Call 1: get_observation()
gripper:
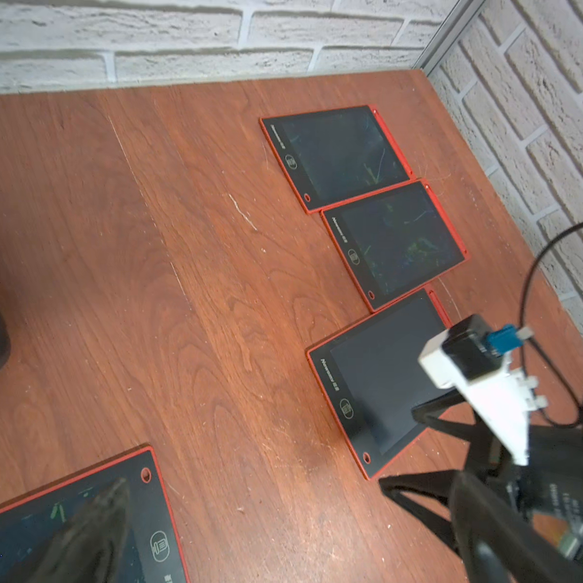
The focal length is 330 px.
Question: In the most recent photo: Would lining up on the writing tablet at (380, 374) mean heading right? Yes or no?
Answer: Yes.

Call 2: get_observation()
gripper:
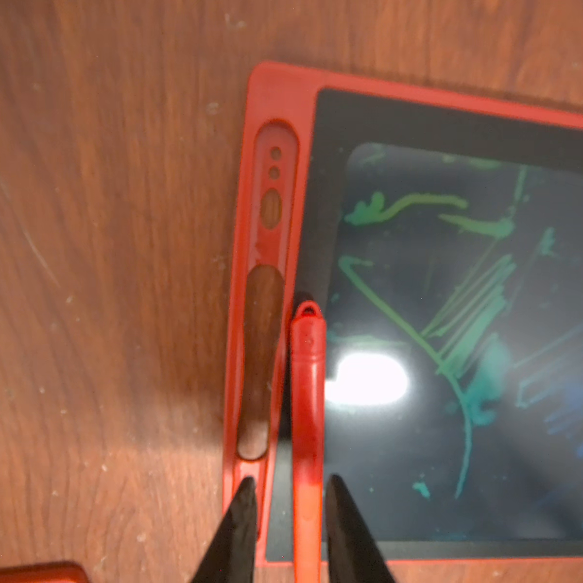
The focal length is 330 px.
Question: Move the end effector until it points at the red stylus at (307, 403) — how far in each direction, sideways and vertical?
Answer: Right: 0.003 m, up: 0.025 m.

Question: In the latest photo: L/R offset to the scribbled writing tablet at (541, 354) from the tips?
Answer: Right: 0.074 m.

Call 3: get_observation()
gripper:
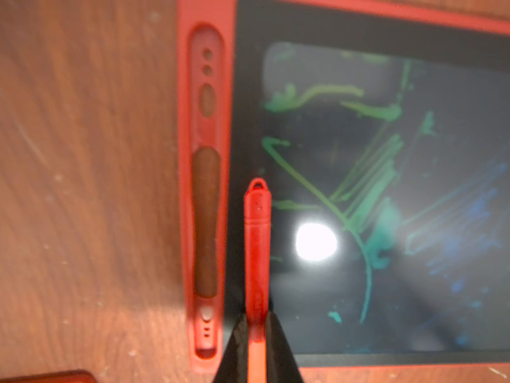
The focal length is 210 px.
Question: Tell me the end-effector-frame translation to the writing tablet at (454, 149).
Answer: Right: 0.068 m, up: 0.068 m, forward: 0.011 m.

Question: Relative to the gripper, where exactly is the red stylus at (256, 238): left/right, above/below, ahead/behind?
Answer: Left: 0.001 m, up: 0.040 m, forward: 0.001 m.

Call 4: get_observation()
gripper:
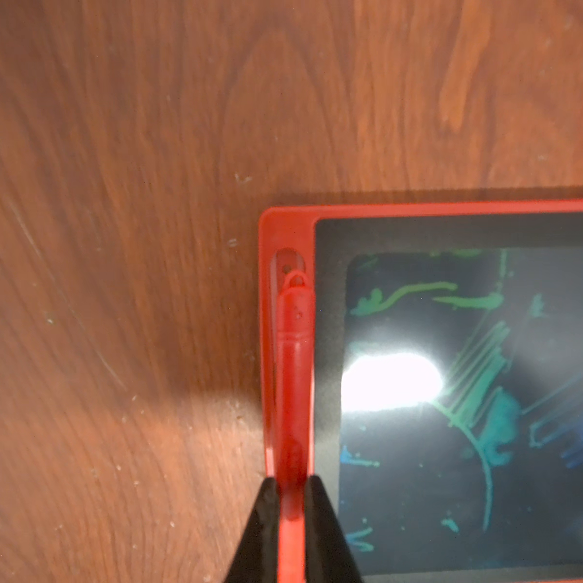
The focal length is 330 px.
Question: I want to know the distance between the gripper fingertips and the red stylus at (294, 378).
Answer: 0.035 m.

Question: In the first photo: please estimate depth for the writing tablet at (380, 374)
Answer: 0.385 m.

